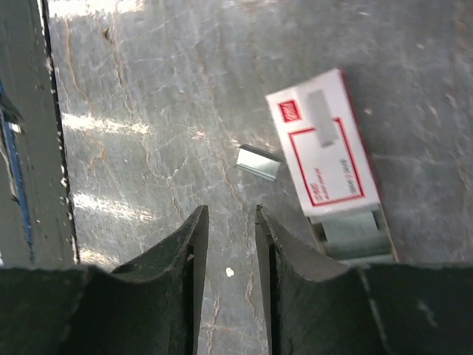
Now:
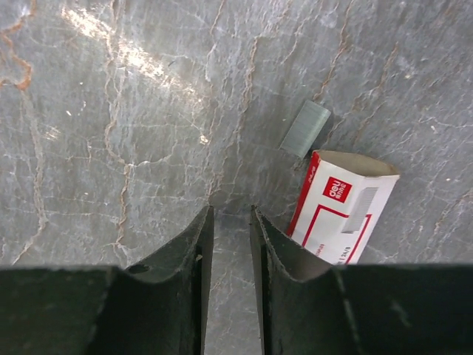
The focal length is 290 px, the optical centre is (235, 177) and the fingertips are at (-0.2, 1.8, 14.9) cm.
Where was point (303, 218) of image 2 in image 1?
[288, 153]
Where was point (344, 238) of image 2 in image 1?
[331, 152]
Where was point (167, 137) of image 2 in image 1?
[179, 144]
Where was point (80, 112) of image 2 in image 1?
[130, 156]
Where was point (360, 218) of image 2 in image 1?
[328, 124]
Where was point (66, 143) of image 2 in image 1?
[132, 181]
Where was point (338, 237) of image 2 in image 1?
[324, 154]
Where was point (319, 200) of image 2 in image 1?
[285, 128]
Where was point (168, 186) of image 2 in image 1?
[196, 181]
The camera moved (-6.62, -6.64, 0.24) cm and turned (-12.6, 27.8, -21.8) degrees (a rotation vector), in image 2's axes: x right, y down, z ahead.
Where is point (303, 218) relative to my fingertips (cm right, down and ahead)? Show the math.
Match in image 1: (288, 153)
Lens distortion: small
Without the rotation = (288, 153) rotated by (12.6, -27.8, 21.8) degrees = (165, 81)
Parallax in x = 165 - 303 = -138 px
Pixels from centre = 165 - 235 = -70 px
Depth = (focal length * move right - pixels from centre * move ahead) / parallax = (290 * (-6.62) - (-70) * 0.24) / (-138) = (-1919.8 - (-16.8)) / (-138) = -1903 / (-138) = 13.8 cm
Right of the camera = (x - centre x) * depth / focal length = (303 - 235) * 13.8 / 290 = 3.2 cm
Down from the camera = (y - centre y) * depth / focal length = (218 - 177) * 13.8 / 290 = 2.0 cm
Offset = (right, down, depth) - fingertips = (3.2, 2.0, 13.8) - (-0.2, 1.8, 14.9) = (3.4, 0.2, -1.1) cm
Between the fingers? maybe
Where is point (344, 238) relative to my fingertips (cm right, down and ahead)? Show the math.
Match in image 1: (331, 152)
Lens distortion: small
Without the rotation = (331, 152) rotated by (12.6, -27.8, 21.8) degrees = (205, 99)
Parallax in x = 205 - 344 = -139 px
Pixels from centre = 205 - 235 = -30 px
Depth = (focal length * move right - pixels from centre * move ahead) / parallax = (290 * (-6.62) - (-30) * 0.24) / (-139) = (-1919.8 - (-7.2)) / (-139) = -1912.6 / (-139) = 13.8 cm
Right of the camera = (x - centre x) * depth / focal length = (344 - 235) * 13.8 / 290 = 5.2 cm
Down from the camera = (y - centre y) * depth / focal length = (238 - 177) * 13.8 / 290 = 2.9 cm
Offset = (right, down, depth) - fingertips = (5.2, 2.9, 13.8) - (-0.2, 1.8, 14.9) = (5.4, 1.1, -1.1) cm
Between the fingers? no
